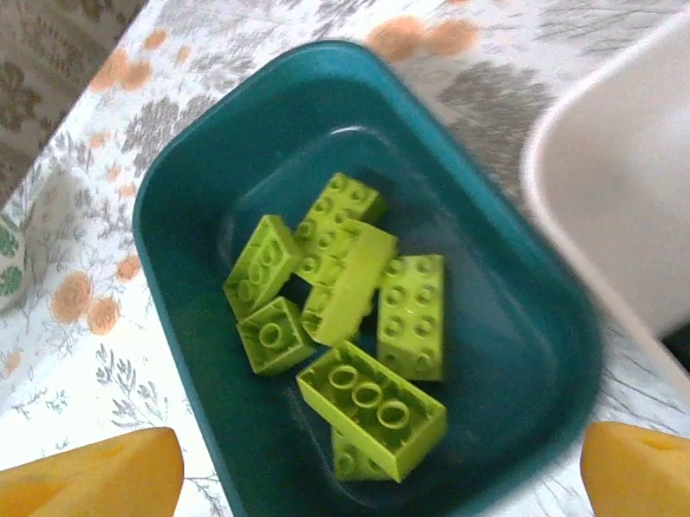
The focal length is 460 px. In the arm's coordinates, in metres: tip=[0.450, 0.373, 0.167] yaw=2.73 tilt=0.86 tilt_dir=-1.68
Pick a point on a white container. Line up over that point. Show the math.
White container: at (658, 168)
Spot straight below the gripper: (477, 450)
Offset right in the picture ≈ 0.104 m
Offset up in the picture ≈ 0.133 m
Picture right, in the arm's axes = (cos(yaw), sin(yaw)) = (cos(2.73), sin(2.73)) = (-0.916, 0.400)
Picture up, in the arm's axes = (-sin(yaw), cos(yaw)) = (-0.400, -0.916)
Move = offset right · picture right + offset up · picture up = 0.104 · (-0.916, 0.400) + 0.133 · (-0.400, -0.916) = (-0.148, -0.080) m
New position = tip + move = (0.450, 0.373) + (-0.148, -0.080) = (0.302, 0.293) m
Distance to move = √((-0.148)² + (-0.080)²) = 0.168 m
Lined up already (within 0.02 m)? 0.168 ≥ 0.02, so no
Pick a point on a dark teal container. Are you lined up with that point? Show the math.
Dark teal container: at (173, 287)
Spot straight below the gripper: (477, 450)
Offset right in the picture ≈ -0.145 m
Offset up in the picture ≈ 0.083 m
Picture right, in the arm's axes = (cos(yaw), sin(yaw)) = (cos(2.73), sin(2.73)) = (-0.916, 0.400)
Picture up, in the arm's axes = (-sin(yaw), cos(yaw)) = (-0.400, -0.916)
Move = offset right · picture right + offset up · picture up = -0.145 · (-0.916, 0.400) + 0.083 · (-0.400, -0.916) = (0.100, -0.134) m
New position = tip + move = (0.450, 0.373) + (0.100, -0.134) = (0.550, 0.239) m
Distance to move = √(0.100² + (-0.134)²) = 0.167 m
Lined up (within 0.02 m)? 0.167 ≥ 0.02, so no
